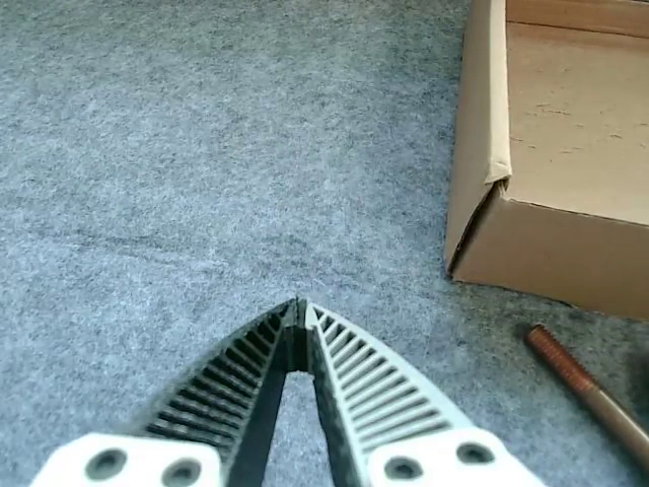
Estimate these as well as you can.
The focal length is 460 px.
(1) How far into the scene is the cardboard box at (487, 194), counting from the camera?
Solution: I'd say 0.138 metres.
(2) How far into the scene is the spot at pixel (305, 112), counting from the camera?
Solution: I'd say 0.226 metres.
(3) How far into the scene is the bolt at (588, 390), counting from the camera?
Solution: I'd say 0.156 metres.
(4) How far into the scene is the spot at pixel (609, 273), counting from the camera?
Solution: I'd say 0.158 metres.
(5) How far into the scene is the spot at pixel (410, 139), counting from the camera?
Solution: I'd say 0.217 metres.
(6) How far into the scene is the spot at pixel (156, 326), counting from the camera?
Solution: I'd say 0.171 metres.
